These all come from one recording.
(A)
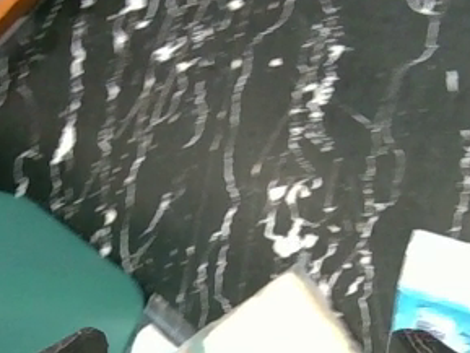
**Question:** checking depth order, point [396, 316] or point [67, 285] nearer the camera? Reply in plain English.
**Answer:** Point [396, 316] is the nearer one.

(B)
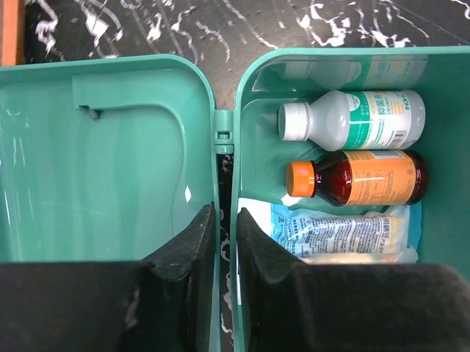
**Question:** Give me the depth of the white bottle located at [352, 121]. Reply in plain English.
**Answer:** Somewhere near 19.6 centimeters.

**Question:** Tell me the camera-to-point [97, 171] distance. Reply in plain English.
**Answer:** Estimated at 23.1 centimeters.

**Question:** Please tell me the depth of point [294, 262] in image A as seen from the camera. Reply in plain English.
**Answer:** That's 34.1 centimeters.

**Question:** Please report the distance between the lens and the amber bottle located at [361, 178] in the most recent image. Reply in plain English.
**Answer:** It's about 20.5 centimeters away.

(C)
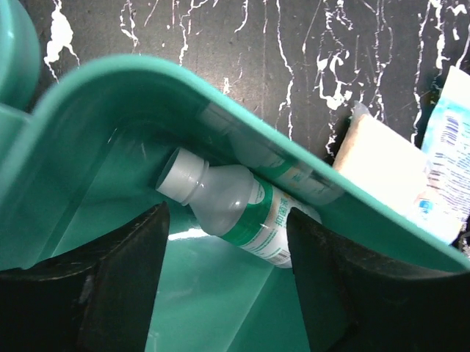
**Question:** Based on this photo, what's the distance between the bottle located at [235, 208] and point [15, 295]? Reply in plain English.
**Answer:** Close to 11.0 centimeters.

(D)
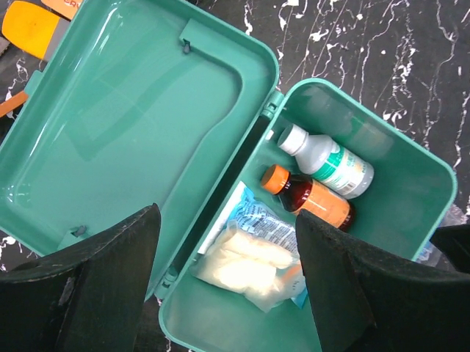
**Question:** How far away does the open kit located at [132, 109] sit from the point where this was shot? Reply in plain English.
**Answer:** The camera is 23.3 centimeters from the open kit located at [132, 109].

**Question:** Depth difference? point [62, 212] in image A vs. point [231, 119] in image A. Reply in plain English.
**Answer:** By about 6.6 centimeters.

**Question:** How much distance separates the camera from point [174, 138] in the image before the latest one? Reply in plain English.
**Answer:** Roughly 17.5 centimeters.

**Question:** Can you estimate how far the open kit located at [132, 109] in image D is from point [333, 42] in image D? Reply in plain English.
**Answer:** Estimated: 23.5 centimeters.

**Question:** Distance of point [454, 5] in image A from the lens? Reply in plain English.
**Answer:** Close to 31.8 centimeters.

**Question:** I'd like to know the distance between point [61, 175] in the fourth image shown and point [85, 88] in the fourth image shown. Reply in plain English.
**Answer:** I get 7.4 centimeters.

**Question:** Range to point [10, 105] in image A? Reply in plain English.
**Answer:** Maybe 49.5 centimeters.

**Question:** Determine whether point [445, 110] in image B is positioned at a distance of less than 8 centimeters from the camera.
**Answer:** No

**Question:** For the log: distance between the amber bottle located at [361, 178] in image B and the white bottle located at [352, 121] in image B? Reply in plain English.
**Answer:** I'd say 4.1 centimeters.

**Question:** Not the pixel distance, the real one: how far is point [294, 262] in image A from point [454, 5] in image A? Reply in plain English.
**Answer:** My estimate is 15.1 centimeters.

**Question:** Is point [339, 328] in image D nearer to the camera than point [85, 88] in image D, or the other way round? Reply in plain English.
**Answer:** Point [339, 328] in image D is closer.

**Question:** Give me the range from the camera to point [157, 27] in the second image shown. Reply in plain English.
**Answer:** Looks like 23.5 centimeters.

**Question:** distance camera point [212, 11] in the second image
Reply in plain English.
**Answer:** Depth: 23.4 centimeters.

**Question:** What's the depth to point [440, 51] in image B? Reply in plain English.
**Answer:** Approximately 13.5 centimeters.

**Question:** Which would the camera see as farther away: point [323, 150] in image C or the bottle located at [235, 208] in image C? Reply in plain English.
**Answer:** Point [323, 150] in image C is farther.

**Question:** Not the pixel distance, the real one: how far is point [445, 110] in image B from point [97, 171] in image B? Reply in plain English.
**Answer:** approx 25.2 centimeters

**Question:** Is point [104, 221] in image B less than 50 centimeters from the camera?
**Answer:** Yes

